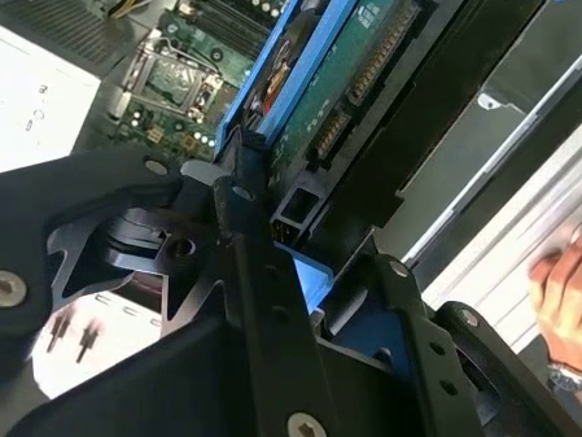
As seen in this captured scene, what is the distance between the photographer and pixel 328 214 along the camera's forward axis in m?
0.127

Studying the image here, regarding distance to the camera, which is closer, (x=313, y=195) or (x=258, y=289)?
(x=258, y=289)

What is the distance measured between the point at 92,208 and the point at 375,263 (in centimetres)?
7.0

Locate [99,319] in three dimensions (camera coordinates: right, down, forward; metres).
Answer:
(-0.227, 0.120, 0.597)

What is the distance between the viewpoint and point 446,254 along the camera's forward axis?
0.356 metres

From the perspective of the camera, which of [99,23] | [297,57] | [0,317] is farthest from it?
[99,23]

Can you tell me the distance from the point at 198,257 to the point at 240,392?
0.046 metres

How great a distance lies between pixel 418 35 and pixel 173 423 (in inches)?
3.48

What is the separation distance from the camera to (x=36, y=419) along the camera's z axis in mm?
59

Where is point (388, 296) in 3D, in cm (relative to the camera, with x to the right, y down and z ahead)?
(2.2, 1.7, 11.7)

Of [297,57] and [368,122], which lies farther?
[297,57]

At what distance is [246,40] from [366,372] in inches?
14.93

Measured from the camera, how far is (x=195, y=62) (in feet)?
1.431

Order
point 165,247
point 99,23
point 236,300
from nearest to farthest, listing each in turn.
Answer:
point 236,300
point 165,247
point 99,23

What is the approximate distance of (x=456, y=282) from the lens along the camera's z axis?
1.944 feet

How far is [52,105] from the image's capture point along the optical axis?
310 mm

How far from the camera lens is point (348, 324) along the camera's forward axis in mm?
128

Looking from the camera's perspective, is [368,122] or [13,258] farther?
[368,122]

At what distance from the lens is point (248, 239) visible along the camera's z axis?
0.100m

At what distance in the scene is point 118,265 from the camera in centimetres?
10.6

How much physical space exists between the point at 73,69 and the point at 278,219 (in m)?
0.232

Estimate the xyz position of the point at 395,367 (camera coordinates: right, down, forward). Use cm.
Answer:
(2.0, 2.8, 9.8)

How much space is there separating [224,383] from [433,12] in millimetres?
83
